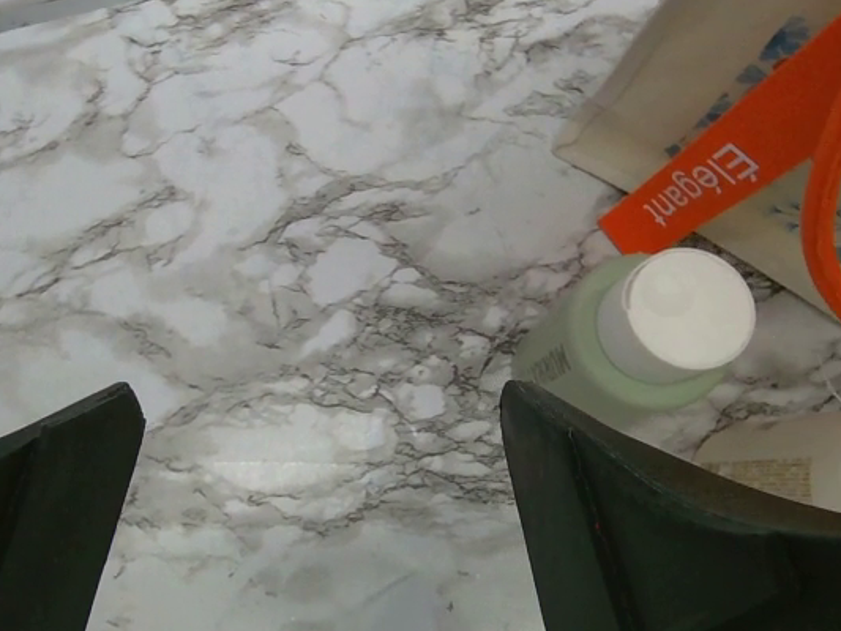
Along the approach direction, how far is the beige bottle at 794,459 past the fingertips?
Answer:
Approximately 4.1 centimeters
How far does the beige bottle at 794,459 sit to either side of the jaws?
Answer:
Right 20.2 centimeters
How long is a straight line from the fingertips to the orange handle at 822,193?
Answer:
Approximately 22.9 centimeters
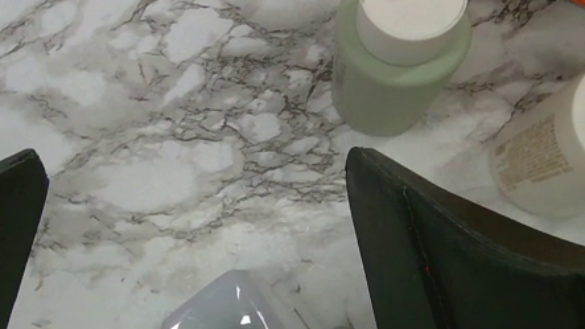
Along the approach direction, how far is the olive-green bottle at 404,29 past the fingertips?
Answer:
Approximately 9.0 centimeters
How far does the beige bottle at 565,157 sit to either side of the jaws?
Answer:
Right 17.5 centimeters
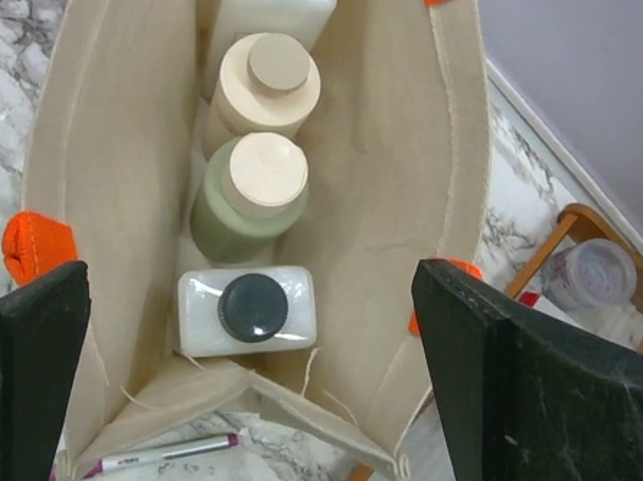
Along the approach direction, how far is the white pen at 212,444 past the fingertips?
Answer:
Approximately 5.0 centimeters
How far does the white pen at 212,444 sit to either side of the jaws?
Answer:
Left 4.2 centimeters
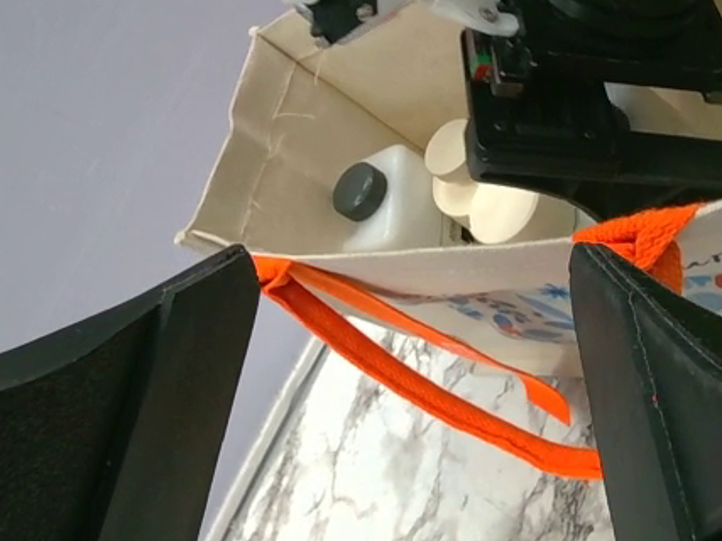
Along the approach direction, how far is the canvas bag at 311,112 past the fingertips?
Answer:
Approximately 21.3 centimeters
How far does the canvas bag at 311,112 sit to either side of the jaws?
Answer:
Left 7.3 centimeters
